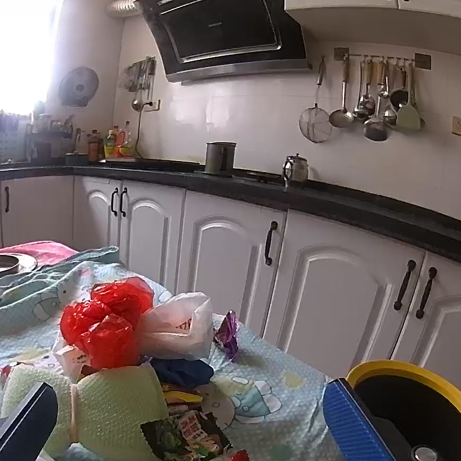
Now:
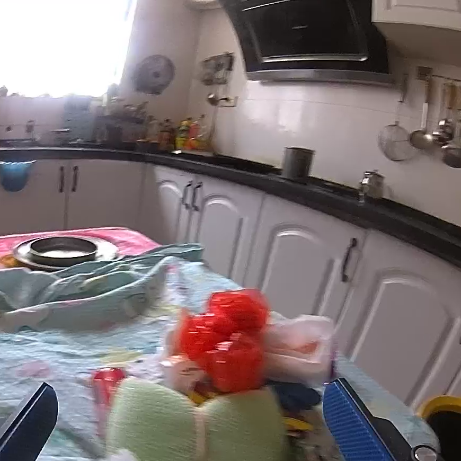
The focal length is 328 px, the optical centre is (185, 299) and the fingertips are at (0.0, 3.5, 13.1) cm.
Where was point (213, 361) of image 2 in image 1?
[85, 342]
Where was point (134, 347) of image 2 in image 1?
[43, 345]
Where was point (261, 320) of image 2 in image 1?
[141, 303]
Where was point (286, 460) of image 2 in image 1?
[161, 429]
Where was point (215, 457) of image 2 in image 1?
[87, 426]
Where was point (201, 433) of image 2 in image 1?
[72, 405]
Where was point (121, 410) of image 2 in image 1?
[8, 391]
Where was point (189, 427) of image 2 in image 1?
[62, 401]
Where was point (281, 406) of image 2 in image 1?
[160, 380]
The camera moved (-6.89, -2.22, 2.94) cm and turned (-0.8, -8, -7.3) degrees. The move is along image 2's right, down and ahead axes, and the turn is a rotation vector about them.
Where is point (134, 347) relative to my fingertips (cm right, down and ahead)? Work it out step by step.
Match in image 1: (43, 345)
Lens distortion: too large to triangulate
Depth by eye ~ 36.5 cm
Right of the camera ~ -5.8 cm
Down from the camera ~ 5.5 cm
Offset = (right, down, depth) - fingertips = (-5.8, 5.5, 36.5) - (0.0, 3.5, 13.1) = (-5.8, 2.0, 23.4) cm
Would the fingertips close on that exact spot? no
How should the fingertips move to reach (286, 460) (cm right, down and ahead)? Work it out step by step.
Match in image 1: (161, 429)
Lens distortion: too large to triangulate
Depth by eye ~ 20.2 cm
Right of the camera ~ 7.1 cm
Down from the camera ~ 11.4 cm
Offset = (right, down, depth) - fingertips = (7.1, 11.4, 20.2) - (0.0, 3.5, 13.1) = (7.1, 7.9, 7.1) cm
Would the fingertips close on that exact spot? no
